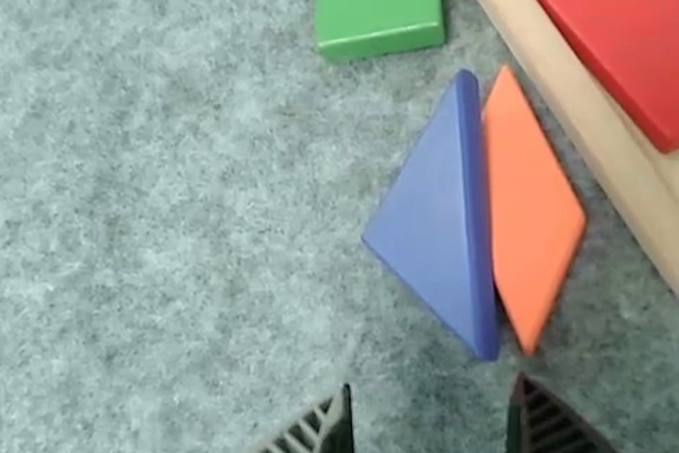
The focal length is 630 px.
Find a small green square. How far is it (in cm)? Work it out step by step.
Pixel: (378, 4)
Opposite edges: (315, 16), (445, 16)
Size in pixels = 445 − 315 = 130 px
True size ≈ 3.4 cm
Distance = focal length × true size ÷ size in pixels = 630 × 3.4 ÷ 130 = 16.5 cm
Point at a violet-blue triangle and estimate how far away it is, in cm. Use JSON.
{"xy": [435, 233], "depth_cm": 13.7}
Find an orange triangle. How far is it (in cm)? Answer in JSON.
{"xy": [527, 222], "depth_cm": 13.6}
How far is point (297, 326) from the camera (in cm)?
15.9
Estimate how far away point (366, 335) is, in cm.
15.6
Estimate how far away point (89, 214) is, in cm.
17.4
